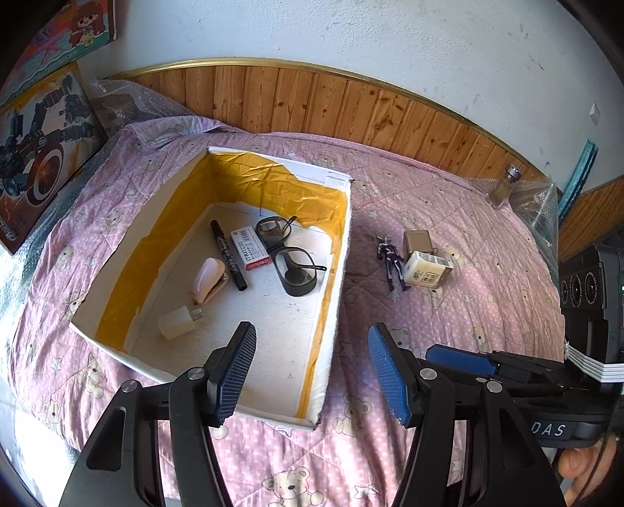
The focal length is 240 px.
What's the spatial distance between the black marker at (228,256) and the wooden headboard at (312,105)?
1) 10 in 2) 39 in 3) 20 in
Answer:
3) 20 in
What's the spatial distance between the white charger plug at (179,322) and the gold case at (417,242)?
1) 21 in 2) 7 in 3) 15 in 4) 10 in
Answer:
3) 15 in
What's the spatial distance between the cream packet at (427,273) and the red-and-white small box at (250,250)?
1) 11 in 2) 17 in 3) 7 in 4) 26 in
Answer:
1) 11 in
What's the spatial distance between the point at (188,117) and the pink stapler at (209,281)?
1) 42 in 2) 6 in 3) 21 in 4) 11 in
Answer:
3) 21 in
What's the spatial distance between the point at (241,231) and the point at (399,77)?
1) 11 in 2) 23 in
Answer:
2) 23 in
